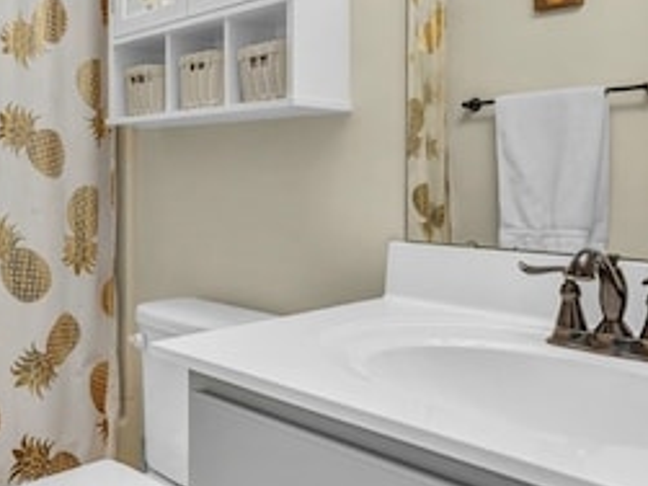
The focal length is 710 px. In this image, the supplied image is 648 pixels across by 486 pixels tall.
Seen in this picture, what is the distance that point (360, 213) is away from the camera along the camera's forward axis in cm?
136

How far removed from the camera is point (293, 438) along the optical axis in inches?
30.7

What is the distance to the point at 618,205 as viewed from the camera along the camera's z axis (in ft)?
3.56

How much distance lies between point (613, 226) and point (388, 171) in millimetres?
387

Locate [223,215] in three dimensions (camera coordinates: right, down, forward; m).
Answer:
(-0.24, -0.06, 1.59)

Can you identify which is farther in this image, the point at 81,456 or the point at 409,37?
the point at 81,456

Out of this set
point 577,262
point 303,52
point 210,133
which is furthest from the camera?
point 210,133

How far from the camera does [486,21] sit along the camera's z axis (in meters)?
1.19

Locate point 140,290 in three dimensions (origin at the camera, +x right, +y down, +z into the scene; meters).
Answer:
(-0.50, 0.13, 1.83)

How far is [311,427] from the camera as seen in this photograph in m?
0.79

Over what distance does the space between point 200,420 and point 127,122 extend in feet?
2.93

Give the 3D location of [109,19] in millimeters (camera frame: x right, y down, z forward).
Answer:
(-508, -527, 1575)

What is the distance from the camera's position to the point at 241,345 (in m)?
0.93

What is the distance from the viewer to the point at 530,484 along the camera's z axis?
2.08 ft

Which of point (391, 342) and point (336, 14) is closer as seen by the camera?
point (391, 342)

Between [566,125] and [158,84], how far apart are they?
84 centimetres

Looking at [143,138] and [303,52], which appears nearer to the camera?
[303,52]

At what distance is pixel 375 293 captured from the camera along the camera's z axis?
53.3 inches

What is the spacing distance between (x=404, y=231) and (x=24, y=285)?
0.94 m

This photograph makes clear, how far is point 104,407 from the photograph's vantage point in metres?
1.84

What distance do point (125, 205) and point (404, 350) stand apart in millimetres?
1095

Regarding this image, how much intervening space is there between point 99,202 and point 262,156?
1.79 ft

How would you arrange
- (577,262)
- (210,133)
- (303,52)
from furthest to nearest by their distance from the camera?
1. (210,133)
2. (303,52)
3. (577,262)
